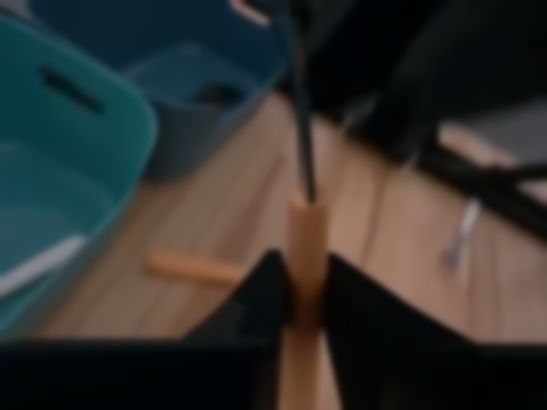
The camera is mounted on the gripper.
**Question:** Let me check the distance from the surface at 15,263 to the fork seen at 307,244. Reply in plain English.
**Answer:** I'd say 28.8 cm.

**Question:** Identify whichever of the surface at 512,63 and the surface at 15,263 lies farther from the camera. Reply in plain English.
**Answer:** The farther one is the surface at 15,263.

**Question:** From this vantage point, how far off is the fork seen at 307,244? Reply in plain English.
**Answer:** Approximately 9.0 cm.

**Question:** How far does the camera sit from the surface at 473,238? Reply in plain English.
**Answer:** About 49.9 cm.

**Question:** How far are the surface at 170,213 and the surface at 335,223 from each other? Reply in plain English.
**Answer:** roughly 18.6 cm

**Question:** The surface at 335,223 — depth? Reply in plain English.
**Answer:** 42.8 cm from the camera.

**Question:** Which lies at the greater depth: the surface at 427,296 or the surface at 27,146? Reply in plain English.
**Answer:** Probably the surface at 427,296.

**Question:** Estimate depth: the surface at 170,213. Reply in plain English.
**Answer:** 36.1 cm from the camera.

